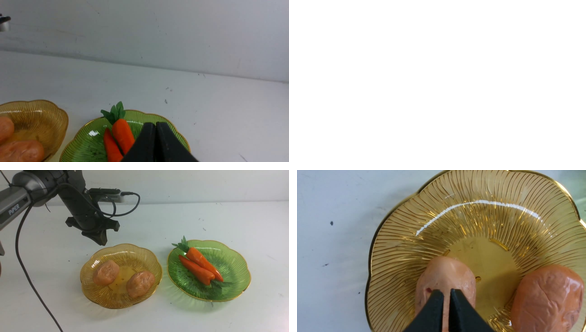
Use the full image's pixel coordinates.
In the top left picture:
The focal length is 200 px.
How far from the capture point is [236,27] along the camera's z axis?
1.935 ft

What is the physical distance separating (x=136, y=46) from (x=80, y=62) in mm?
210

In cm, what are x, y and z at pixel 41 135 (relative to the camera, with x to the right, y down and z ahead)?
(-23.5, 11.3, 45.2)

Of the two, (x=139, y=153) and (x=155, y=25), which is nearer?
(x=139, y=153)

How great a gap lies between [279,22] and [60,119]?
2.032ft

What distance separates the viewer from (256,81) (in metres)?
0.65

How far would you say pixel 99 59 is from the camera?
737 millimetres

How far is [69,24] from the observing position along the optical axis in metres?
0.66

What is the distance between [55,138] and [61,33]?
39.6cm

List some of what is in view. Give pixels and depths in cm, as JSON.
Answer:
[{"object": "green plate", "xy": [90, 143], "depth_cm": 42.7}, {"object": "carrots", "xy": [123, 134], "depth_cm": 40.4}]

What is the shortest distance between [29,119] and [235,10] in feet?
1.93

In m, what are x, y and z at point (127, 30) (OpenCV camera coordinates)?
(-0.066, -0.171, 0.650)

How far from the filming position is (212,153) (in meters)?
0.43

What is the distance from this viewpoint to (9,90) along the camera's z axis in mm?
594

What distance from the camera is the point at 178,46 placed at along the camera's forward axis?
660 mm

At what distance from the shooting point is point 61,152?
1.237ft

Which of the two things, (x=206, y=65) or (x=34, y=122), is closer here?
(x=34, y=122)
